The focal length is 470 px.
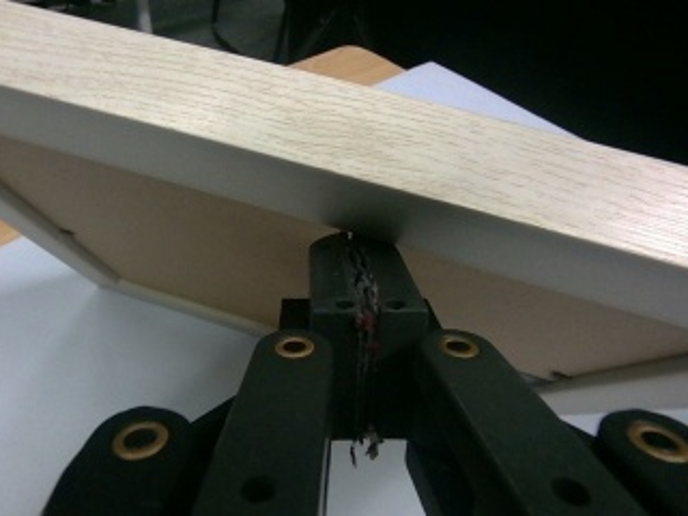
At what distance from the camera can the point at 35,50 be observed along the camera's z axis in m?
0.100

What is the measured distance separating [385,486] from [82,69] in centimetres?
20.9

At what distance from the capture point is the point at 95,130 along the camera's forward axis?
4.02 inches

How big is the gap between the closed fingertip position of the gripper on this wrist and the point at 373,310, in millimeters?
32

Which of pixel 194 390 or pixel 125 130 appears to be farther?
pixel 194 390

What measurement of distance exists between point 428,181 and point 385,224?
0.50 inches

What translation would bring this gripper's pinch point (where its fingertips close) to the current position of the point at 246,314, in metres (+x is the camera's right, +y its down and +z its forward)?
(-0.055, 0.025, 0.141)

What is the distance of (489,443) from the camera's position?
5.5 centimetres

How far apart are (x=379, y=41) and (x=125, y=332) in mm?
1273

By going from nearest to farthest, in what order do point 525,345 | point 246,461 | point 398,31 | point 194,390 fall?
point 246,461
point 525,345
point 194,390
point 398,31

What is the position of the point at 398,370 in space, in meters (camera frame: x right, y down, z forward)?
(0.009, 0.019, 0.081)

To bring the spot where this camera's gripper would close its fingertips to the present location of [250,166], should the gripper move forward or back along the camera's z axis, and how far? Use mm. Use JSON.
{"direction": "back", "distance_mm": 25}

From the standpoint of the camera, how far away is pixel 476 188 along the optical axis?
0.098 meters

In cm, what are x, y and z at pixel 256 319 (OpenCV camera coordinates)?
(-4.8, 3.4, 25.4)

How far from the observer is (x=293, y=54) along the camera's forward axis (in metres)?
1.463

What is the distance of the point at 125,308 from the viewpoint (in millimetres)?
258

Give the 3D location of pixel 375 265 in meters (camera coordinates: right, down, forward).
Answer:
(0.006, 0.001, 0.090)

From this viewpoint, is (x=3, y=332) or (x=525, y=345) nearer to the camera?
(x=525, y=345)

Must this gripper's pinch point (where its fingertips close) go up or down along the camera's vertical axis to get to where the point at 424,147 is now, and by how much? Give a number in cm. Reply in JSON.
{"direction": "up", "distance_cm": 2.7}

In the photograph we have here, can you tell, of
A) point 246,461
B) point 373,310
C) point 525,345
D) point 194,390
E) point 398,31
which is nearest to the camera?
point 246,461

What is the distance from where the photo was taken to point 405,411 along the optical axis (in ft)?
0.272

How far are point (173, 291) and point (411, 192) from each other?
20.0cm

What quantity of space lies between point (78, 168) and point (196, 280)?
9.0cm

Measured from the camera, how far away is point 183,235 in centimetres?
17.4

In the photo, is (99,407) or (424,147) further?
(99,407)

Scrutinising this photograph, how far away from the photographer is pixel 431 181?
0.096 m

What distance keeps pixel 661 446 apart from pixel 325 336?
4.7 centimetres
